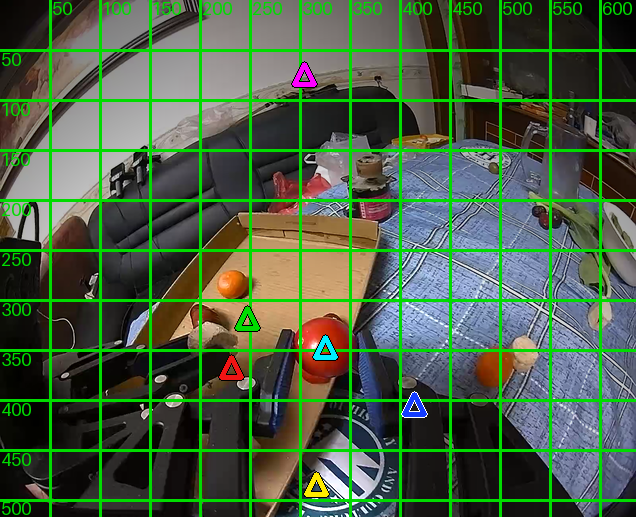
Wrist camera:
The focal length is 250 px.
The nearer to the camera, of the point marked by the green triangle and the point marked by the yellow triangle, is the point marked by the yellow triangle.
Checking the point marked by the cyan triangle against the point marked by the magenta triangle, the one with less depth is the point marked by the cyan triangle.
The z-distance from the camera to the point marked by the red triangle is 20 centimeters.
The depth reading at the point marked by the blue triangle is 7 centimeters.
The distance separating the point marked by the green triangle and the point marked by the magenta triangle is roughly 130 centimeters.
